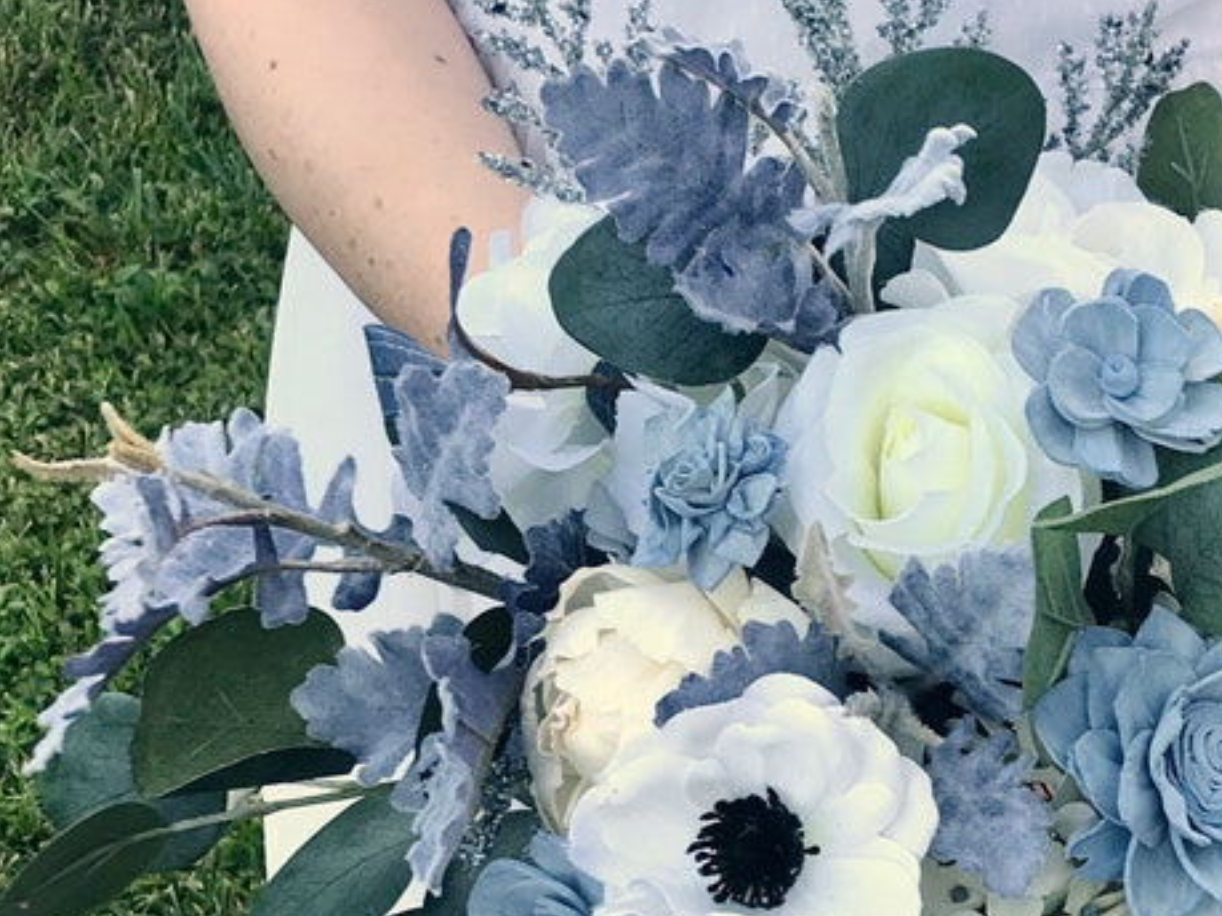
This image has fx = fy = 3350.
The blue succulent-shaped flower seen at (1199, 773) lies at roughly 32.7 in from the camera.
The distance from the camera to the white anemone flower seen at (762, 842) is 32.4 in.
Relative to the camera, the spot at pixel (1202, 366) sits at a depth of 33.0 in.
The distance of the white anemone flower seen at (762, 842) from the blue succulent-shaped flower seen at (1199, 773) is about 4.3 in.
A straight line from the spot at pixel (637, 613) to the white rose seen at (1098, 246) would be 6.9 in long.
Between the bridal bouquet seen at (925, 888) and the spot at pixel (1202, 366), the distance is 6.0 in.
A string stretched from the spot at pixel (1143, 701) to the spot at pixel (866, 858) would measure 3.2 in.
